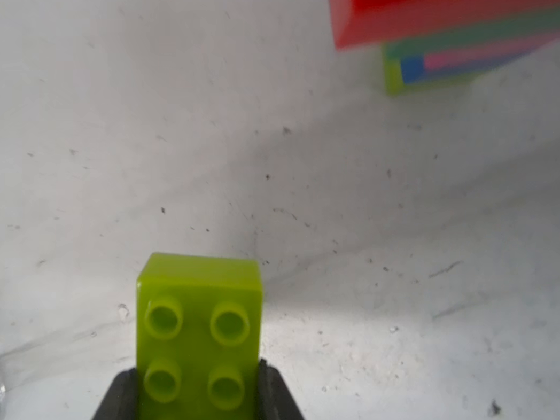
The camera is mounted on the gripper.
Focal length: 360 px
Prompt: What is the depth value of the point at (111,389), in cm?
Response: Roughly 8.0 cm

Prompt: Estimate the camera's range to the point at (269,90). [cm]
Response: Roughly 15.6 cm

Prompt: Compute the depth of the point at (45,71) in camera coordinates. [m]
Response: Roughly 0.153 m

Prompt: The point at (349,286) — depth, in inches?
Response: Roughly 6.5 in

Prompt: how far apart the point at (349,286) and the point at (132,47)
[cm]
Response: Roughly 13.9 cm

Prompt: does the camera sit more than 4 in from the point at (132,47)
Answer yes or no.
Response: Yes

